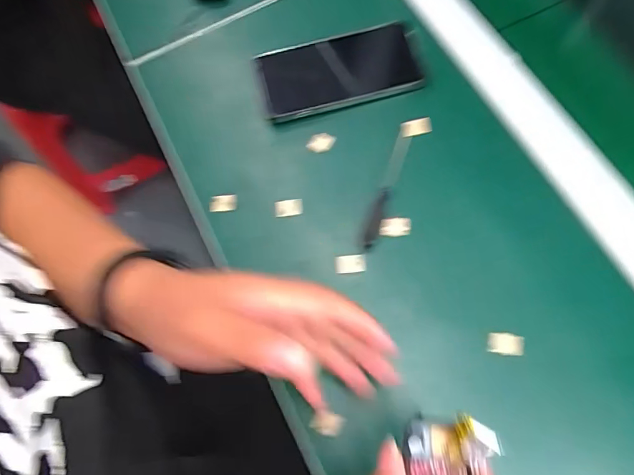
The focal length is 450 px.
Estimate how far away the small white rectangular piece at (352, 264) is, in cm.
39.5
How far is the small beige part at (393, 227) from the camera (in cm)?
40.0
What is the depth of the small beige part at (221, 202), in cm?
42.2
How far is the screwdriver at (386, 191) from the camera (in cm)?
40.7
